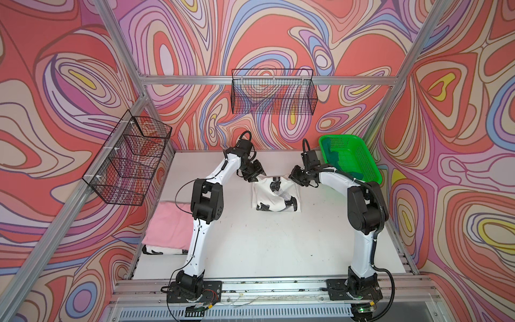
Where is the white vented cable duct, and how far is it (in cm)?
(334, 312), 70.8 cm
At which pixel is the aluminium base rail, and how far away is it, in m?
(286, 293), 0.743 m
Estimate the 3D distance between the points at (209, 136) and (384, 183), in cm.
102.4
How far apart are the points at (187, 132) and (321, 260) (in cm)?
98.0
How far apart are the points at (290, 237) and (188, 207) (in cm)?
48.3
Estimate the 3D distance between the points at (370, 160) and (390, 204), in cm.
24.8
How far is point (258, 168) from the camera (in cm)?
92.2
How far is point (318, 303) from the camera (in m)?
0.727
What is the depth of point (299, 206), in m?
0.951
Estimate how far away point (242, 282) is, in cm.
77.8
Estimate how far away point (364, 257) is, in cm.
60.7
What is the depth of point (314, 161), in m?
0.826
